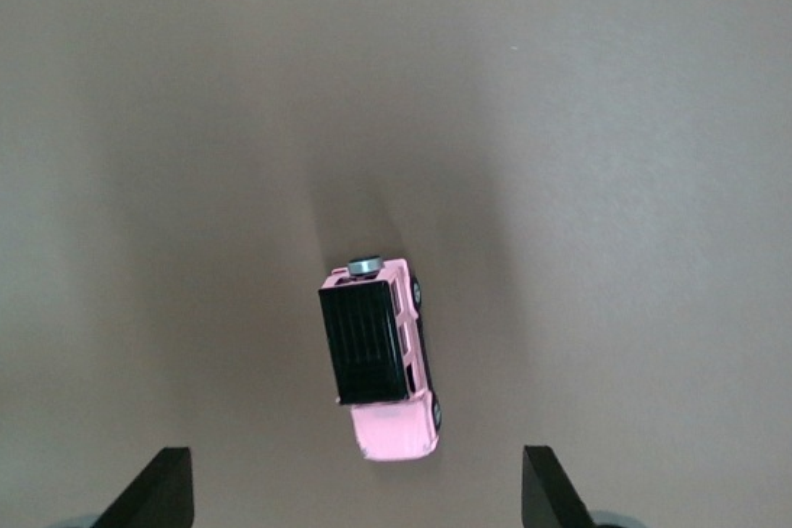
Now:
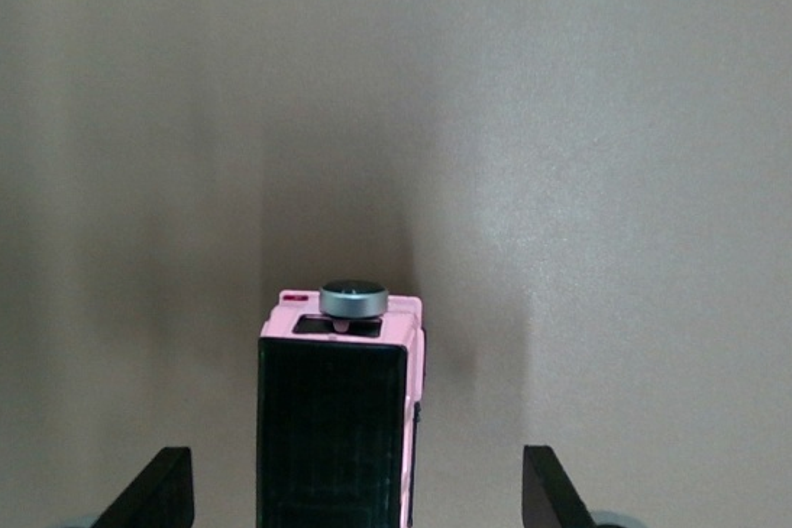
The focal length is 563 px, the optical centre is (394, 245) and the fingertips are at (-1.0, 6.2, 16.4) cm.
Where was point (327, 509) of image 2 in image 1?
[367, 369]
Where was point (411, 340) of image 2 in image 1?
[394, 279]
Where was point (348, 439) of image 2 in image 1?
[369, 332]
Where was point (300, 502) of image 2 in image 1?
[353, 368]
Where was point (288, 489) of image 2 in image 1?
[347, 363]
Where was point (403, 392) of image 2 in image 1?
[392, 304]
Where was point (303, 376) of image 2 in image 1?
[341, 305]
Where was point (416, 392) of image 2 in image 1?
[409, 308]
